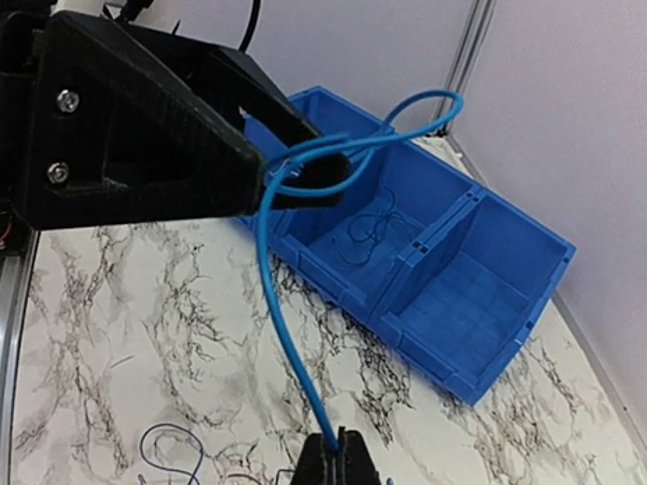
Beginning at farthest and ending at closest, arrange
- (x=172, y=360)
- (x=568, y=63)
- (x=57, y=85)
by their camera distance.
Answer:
(x=568, y=63) > (x=172, y=360) > (x=57, y=85)

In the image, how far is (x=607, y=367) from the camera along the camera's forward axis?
580mm

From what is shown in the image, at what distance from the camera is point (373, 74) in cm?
85.5

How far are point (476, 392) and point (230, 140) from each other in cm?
44.2

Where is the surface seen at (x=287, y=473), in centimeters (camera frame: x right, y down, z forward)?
(-3.5, 22.5, 43.2)

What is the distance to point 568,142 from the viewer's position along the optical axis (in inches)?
25.14

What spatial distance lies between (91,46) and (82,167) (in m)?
0.037

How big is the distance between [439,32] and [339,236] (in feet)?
1.484

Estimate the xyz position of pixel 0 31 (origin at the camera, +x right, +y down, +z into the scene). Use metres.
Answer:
(-0.099, -0.062, 0.114)

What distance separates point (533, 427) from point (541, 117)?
465mm

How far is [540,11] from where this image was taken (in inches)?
25.71

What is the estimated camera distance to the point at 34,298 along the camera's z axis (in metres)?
0.504

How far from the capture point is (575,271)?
2.120 ft

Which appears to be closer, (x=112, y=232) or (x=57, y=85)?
(x=57, y=85)

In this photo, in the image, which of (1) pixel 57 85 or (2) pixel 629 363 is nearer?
(1) pixel 57 85

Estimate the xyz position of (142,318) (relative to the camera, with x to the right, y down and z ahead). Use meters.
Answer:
(-0.207, 0.089, 0.522)

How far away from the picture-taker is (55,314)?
1.632ft

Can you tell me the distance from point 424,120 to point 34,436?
0.908 meters

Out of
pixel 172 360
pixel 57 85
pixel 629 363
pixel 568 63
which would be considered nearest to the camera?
pixel 57 85

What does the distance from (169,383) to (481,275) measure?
1.442ft

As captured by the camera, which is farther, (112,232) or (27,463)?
(112,232)

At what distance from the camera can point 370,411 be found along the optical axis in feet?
1.616

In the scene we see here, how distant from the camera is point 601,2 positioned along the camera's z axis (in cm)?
52.9
